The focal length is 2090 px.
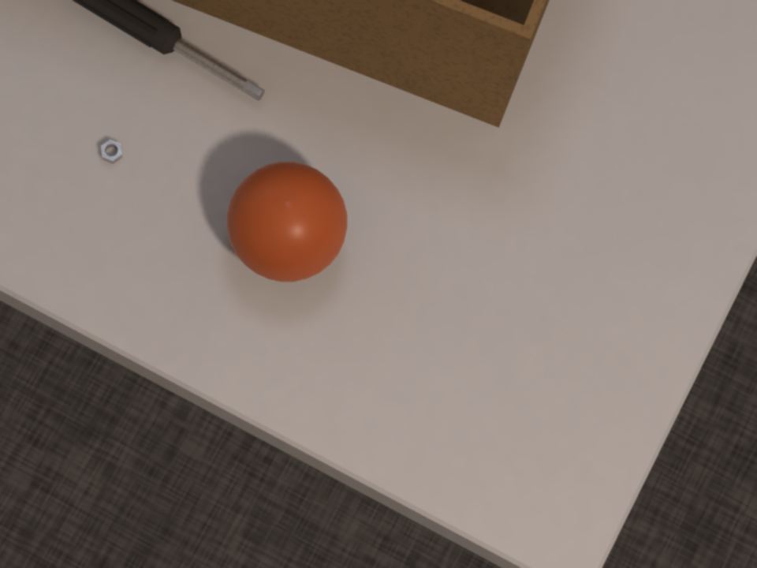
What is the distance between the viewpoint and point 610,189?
1026mm

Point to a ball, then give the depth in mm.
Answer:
(287,222), 954 mm

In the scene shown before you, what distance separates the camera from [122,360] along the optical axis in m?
1.006

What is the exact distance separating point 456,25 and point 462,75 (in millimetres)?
55

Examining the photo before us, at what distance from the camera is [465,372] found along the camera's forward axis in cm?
99.9

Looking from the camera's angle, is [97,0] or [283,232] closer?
[283,232]

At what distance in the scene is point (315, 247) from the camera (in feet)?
3.154

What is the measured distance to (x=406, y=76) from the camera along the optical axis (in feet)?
3.327

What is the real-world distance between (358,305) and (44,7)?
216mm

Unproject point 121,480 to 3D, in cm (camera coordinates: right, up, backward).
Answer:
(-23.0, -17.6, -187.5)

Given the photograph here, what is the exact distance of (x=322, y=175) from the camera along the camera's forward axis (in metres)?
0.976

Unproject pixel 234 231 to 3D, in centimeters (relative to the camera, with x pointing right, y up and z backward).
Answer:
(-6.7, 2.4, -96.8)

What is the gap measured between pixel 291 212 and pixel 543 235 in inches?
5.37

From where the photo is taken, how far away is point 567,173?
102.7 cm

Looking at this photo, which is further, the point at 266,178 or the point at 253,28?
the point at 253,28

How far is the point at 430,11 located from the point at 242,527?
101.2cm

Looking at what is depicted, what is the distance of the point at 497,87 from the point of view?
0.983 meters

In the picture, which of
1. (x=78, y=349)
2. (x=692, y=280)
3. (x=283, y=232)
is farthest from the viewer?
(x=78, y=349)
